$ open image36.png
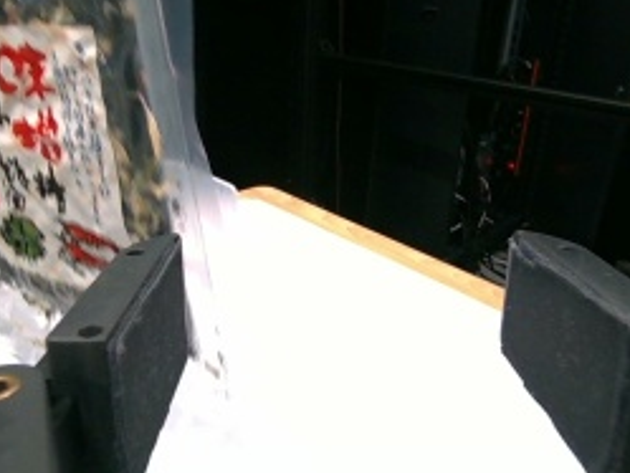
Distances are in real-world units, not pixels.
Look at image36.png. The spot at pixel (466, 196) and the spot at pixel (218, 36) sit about 1.01 metres from each other.
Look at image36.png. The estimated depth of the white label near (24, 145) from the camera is 0.23 metres.
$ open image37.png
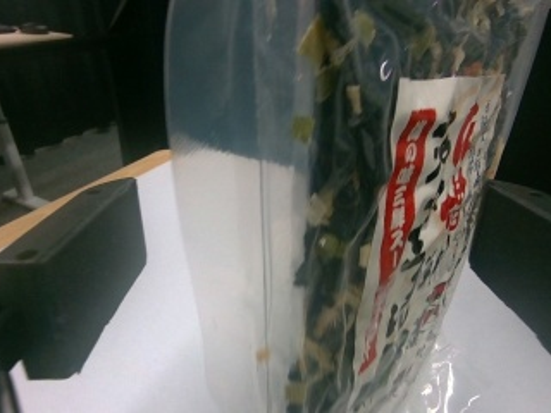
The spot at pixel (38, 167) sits 2.06 metres from the camera.
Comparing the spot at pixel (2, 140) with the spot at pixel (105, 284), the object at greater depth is the spot at pixel (2, 140).
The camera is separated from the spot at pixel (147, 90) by 1.40 metres.
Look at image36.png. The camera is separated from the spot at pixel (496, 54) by 1.99 metres.
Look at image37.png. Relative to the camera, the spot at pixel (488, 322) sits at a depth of 0.32 metres.
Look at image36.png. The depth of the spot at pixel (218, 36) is 1.46 metres.
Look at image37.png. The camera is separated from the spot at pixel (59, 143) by 2.29 metres.
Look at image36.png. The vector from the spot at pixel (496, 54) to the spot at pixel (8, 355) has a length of 1.96 metres.
